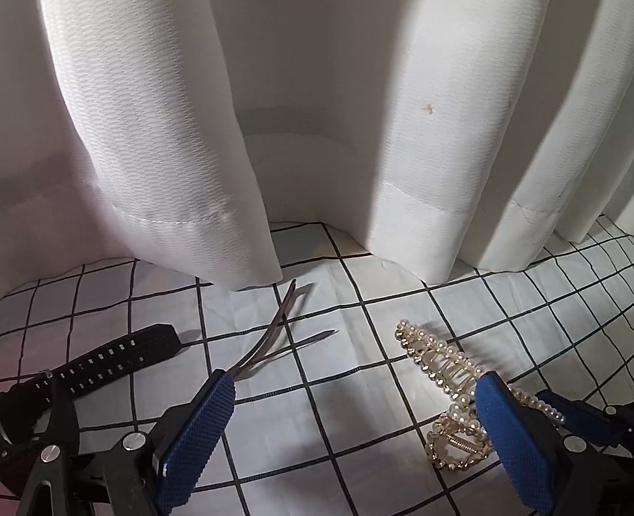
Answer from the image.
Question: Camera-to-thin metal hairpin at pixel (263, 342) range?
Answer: The estimated depth of the thin metal hairpin at pixel (263, 342) from the camera is 6.7 in.

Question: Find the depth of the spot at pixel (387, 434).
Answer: In this image, the depth of the spot at pixel (387, 434) is roughly 5.4 in.

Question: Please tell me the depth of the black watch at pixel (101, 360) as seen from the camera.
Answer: The camera is separated from the black watch at pixel (101, 360) by 5.7 in.

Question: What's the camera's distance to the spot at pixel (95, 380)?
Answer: The spot at pixel (95, 380) sits 5.6 in from the camera.

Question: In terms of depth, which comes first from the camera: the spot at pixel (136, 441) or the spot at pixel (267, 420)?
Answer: In the comparison between the spot at pixel (136, 441) and the spot at pixel (267, 420), the closer to the camera is the spot at pixel (136, 441).

